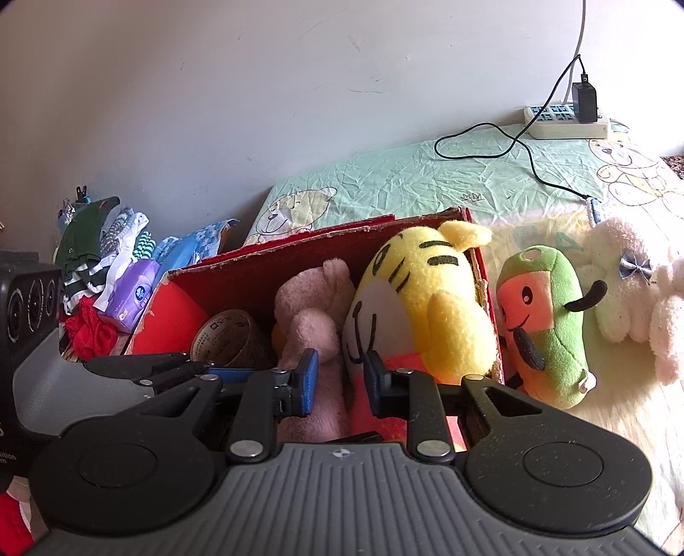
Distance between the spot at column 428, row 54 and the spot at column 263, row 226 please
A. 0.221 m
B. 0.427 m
B.
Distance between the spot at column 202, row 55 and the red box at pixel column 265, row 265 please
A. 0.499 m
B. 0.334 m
A.
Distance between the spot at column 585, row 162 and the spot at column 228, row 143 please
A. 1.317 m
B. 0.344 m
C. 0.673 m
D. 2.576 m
C.
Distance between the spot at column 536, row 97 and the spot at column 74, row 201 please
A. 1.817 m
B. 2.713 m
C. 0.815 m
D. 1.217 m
D.
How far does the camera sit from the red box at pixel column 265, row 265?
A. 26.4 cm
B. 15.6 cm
A.
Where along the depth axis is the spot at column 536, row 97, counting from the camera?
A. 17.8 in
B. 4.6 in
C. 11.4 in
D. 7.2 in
A.
